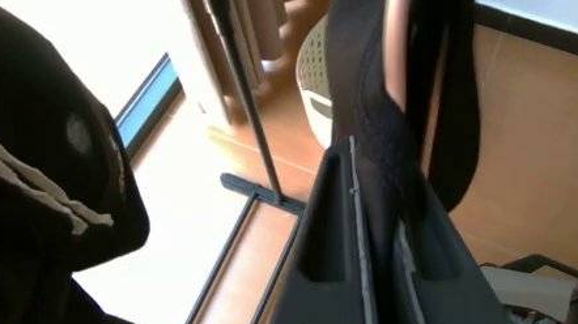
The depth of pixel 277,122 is 152 cm.
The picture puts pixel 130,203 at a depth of 65 cm.
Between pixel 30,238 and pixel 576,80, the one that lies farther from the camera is pixel 576,80.
